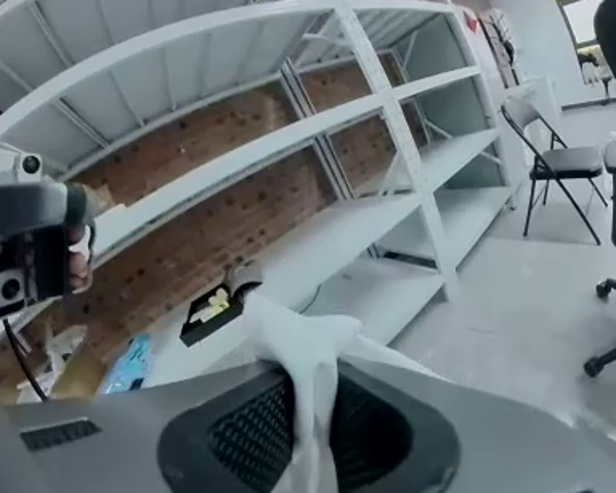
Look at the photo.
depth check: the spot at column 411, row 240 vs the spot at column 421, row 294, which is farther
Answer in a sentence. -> Comparing how far the spot at column 411, row 240 and the spot at column 421, row 294 are from the camera, the farther is the spot at column 411, row 240.
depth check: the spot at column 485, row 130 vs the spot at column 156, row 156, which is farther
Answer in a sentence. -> Comparing how far the spot at column 485, row 130 and the spot at column 156, row 156 are from the camera, the farther is the spot at column 485, row 130.
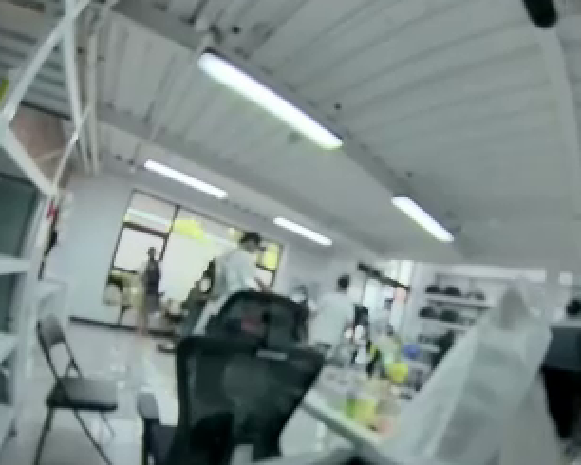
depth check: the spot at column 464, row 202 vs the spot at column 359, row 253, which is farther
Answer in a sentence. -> Comparing how far the spot at column 464, row 202 and the spot at column 359, row 253 are from the camera, the farther is the spot at column 359, row 253.
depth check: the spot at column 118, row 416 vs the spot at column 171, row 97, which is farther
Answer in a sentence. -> Comparing how far the spot at column 118, row 416 and the spot at column 171, row 97 are from the camera, the farther is the spot at column 171, row 97.
